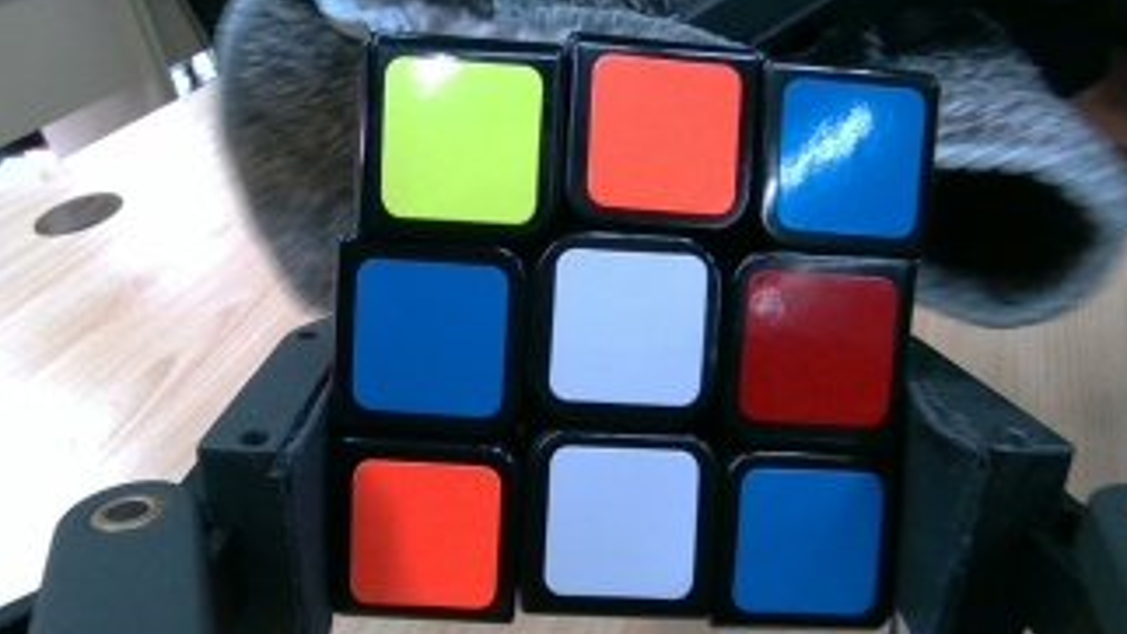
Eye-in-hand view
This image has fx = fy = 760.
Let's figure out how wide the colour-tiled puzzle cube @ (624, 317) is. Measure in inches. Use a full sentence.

Width-wise, the colour-tiled puzzle cube @ (624, 317) comes in at 2.4 inches.

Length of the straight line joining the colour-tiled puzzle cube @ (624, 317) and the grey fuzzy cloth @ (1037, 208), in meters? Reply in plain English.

Straight-line distance, the colour-tiled puzzle cube @ (624, 317) to the grey fuzzy cloth @ (1037, 208): 0.097 meters.

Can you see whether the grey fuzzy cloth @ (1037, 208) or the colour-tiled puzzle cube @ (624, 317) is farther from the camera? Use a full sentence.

Looking at the grey fuzzy cloth @ (1037, 208) and the colour-tiled puzzle cube @ (624, 317), the one further back is the grey fuzzy cloth.

